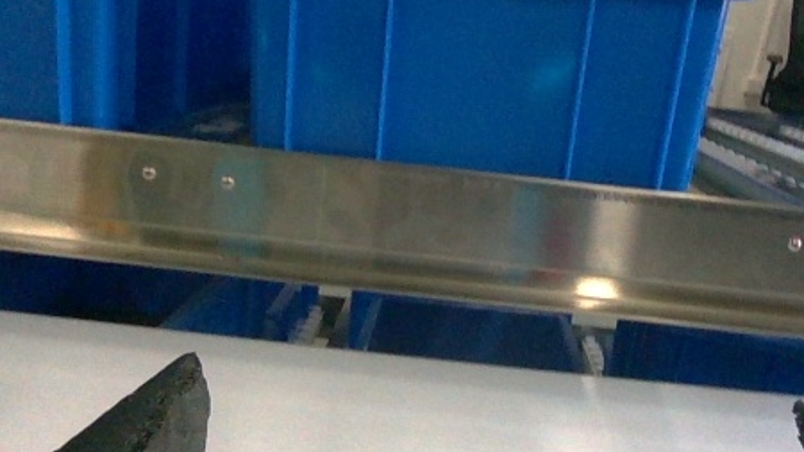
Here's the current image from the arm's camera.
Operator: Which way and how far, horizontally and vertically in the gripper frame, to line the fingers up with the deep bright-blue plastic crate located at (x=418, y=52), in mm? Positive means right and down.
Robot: -29, 74
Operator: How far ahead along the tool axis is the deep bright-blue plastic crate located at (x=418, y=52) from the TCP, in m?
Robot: 0.401
